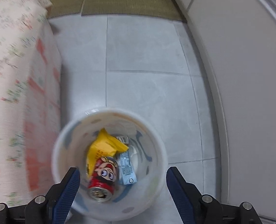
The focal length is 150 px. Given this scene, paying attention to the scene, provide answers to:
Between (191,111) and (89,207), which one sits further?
(191,111)

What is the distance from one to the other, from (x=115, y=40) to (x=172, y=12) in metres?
0.37

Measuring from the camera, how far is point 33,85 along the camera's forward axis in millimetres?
214

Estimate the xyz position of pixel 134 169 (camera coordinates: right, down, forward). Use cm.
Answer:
(-0.6, 14.0, 35.0)

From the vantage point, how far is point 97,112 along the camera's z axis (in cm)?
23.1

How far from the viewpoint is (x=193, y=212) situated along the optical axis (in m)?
0.06

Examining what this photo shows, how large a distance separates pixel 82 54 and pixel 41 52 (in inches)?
9.05

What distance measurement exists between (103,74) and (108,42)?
0.453 feet

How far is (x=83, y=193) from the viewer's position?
237 mm

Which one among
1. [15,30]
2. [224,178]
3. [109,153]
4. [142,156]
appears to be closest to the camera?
[15,30]

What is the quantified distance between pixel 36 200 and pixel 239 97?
41.7 centimetres

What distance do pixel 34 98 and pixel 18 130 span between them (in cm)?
9.1

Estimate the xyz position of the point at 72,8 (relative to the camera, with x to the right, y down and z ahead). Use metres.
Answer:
(-0.283, -0.504, 0.531)

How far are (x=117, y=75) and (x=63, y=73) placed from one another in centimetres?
17.3

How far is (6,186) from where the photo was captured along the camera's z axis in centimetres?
10.7

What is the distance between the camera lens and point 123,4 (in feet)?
1.90

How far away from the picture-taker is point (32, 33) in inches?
7.48

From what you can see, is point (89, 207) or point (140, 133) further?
point (140, 133)

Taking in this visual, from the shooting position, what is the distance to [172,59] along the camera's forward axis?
0.52 metres

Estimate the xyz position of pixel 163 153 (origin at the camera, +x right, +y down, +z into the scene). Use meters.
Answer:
(0.040, 0.066, 0.229)

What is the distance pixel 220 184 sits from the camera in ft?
1.36

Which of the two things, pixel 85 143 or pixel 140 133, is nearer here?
pixel 140 133

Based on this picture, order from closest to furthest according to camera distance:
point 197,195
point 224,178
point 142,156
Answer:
point 197,195 → point 142,156 → point 224,178
